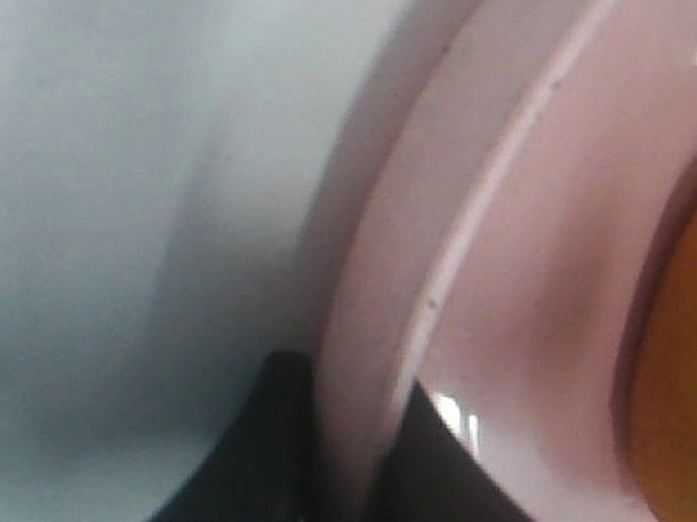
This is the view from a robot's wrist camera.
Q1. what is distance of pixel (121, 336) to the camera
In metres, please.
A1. 0.099 metres

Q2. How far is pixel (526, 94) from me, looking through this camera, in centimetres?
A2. 9.6 centimetres

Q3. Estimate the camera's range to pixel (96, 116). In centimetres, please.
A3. 8.5 centimetres

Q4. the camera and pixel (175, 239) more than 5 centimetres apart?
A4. Yes

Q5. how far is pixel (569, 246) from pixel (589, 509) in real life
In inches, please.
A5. 2.3 inches

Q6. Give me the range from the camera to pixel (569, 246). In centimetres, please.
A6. 14.3 centimetres

